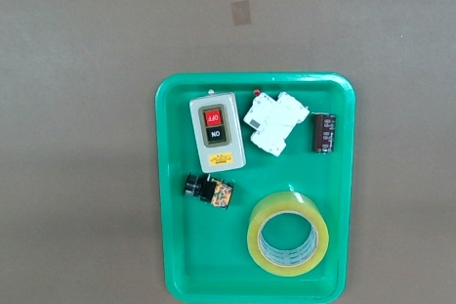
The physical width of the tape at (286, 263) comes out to 10.9 cm.
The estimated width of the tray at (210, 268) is 26.2 cm.
